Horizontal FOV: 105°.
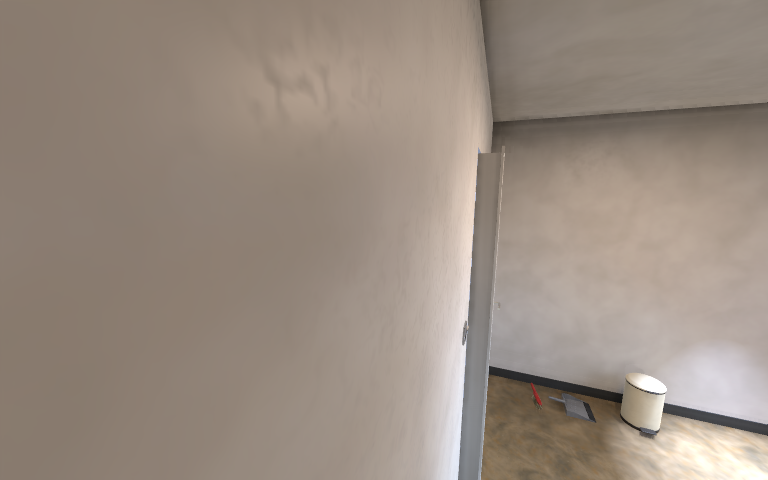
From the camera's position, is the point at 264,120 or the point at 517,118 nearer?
the point at 264,120

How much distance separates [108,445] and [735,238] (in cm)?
347.8

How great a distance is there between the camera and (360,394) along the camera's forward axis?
0.987 feet

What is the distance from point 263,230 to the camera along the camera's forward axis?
0.16 metres

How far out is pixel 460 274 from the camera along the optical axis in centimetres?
107.9

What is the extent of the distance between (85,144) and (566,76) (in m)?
2.15

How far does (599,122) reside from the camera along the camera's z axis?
7.993 feet

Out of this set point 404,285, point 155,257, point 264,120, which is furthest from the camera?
point 404,285

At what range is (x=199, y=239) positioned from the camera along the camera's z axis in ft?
0.42

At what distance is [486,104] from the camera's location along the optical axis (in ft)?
5.71

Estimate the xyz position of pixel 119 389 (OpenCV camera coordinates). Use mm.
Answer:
(-93, 53, 103)

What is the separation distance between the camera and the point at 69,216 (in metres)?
0.09

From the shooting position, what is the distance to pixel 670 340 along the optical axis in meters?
2.46

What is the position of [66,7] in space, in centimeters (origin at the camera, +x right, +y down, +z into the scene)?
(-9.1, -6.7, 8.5)

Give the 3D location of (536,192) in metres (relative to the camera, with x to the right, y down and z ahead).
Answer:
(1.384, -0.431, 2.673)

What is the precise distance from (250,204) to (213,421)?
10.6cm

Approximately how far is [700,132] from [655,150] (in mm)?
281

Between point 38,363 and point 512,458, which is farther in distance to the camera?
point 512,458

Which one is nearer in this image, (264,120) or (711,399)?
(264,120)

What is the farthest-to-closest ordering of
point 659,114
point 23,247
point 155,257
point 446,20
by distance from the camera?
point 659,114 → point 446,20 → point 155,257 → point 23,247

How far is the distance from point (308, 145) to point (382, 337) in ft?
0.79

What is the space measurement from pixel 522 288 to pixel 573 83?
176.5 cm

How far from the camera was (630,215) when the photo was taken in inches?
96.18
